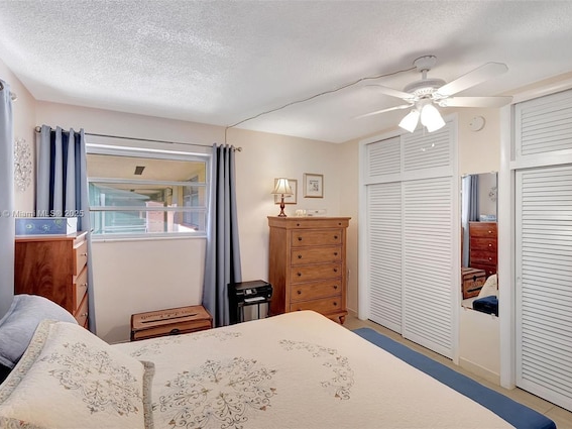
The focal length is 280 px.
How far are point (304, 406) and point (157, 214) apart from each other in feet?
8.86

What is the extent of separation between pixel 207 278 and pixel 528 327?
119 inches

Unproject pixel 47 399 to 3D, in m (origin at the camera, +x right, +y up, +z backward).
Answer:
(-0.65, -0.51, -0.75)

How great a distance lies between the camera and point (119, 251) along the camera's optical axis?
2.90 m

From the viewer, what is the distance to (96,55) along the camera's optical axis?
1.80m

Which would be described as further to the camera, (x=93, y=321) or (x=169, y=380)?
(x=93, y=321)

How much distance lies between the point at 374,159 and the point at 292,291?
2.02 meters

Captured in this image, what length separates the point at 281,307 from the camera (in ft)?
10.7

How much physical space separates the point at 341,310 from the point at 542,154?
248 centimetres

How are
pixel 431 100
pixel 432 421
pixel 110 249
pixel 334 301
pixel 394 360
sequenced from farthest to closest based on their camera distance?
pixel 334 301 > pixel 110 249 > pixel 431 100 > pixel 394 360 > pixel 432 421

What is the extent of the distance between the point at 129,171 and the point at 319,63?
2.36 meters

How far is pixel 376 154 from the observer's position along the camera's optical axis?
3726mm

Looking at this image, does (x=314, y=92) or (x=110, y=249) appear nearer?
(x=314, y=92)

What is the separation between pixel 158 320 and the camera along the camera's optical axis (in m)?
2.68

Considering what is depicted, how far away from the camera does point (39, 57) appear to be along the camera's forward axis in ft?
5.91

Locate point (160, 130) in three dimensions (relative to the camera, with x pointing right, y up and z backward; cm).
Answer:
(-138, 92, -304)

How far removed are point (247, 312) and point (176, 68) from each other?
2.80m

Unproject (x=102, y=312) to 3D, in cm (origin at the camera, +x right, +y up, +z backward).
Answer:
(-188, -100, -280)

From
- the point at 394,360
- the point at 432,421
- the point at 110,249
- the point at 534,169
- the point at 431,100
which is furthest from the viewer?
the point at 110,249

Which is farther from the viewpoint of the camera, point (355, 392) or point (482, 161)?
point (482, 161)

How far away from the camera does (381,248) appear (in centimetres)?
369

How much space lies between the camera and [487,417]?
3.76 ft

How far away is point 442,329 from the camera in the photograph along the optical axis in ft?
9.70
